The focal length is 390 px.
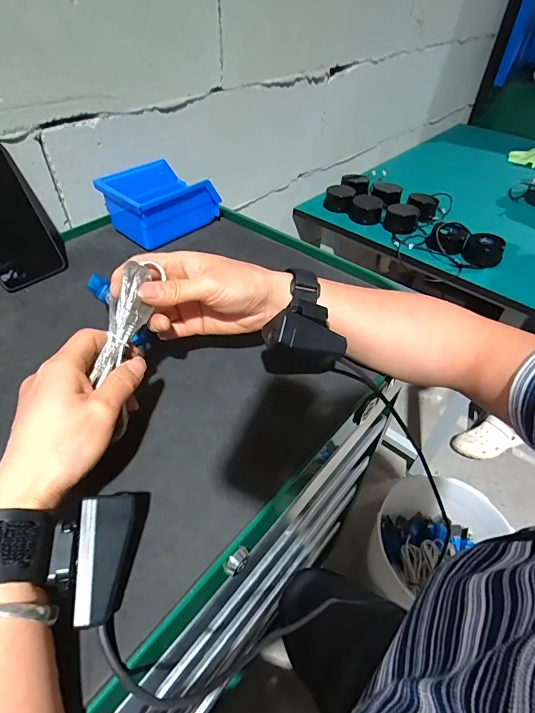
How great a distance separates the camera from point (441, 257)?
785mm

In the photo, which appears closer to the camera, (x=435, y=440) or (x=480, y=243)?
(x=480, y=243)

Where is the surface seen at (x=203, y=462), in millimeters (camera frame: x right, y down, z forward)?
(-52, 86, 318)

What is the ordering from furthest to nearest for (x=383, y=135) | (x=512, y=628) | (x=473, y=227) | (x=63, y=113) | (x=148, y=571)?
(x=383, y=135) → (x=473, y=227) → (x=63, y=113) → (x=148, y=571) → (x=512, y=628)

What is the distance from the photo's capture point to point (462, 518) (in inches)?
36.77

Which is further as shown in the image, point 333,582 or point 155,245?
point 333,582

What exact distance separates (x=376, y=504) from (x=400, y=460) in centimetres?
16.3

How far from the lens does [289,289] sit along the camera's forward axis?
34.7 cm

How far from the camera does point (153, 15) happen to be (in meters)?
0.533

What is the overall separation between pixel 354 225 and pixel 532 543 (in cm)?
73.5

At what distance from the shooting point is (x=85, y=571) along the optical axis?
0.738 feet

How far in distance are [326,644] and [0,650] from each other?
54.0 cm

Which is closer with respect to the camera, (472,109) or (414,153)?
(414,153)

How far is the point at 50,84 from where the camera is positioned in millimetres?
469

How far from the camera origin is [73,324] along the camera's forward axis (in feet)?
1.425

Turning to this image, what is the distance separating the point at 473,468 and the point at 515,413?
109.4 centimetres

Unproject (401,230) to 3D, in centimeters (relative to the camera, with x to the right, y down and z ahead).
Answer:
(28.9, -27.2, 84.8)

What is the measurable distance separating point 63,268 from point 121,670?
447 mm

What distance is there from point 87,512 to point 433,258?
0.763 meters

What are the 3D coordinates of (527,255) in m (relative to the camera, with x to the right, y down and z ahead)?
(0.531, -0.207, 0.801)

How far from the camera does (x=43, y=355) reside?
40.5cm

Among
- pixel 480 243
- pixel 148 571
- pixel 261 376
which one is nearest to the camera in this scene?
pixel 148 571

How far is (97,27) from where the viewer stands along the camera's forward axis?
48.6 cm
